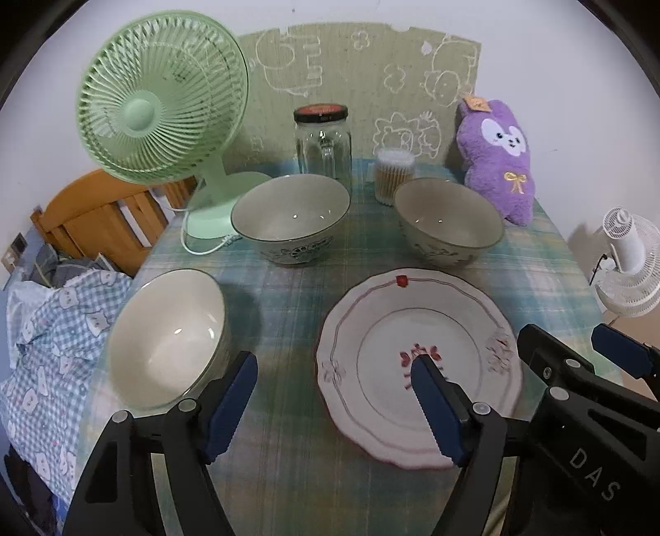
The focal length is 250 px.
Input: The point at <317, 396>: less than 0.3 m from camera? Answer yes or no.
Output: Yes
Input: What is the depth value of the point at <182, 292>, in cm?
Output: 19.5 cm
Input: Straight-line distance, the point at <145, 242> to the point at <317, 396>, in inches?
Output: 27.9 in
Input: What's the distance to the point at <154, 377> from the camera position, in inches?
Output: 6.9 in
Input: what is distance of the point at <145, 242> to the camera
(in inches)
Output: 23.4 in
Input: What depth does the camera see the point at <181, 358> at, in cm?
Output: 19.8 cm
